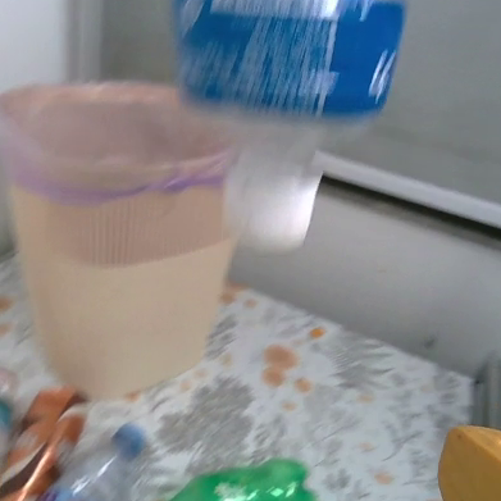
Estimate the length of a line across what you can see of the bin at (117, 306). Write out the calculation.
Real size: about 37.1 cm
Opposite edges: (103, 83), (154, 384)
Size in the image = sqrt((154 - 103)^2 + (384 - 83)^2) = 305 px
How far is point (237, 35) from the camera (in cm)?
13.1
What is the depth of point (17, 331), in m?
0.666
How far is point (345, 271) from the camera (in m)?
0.884
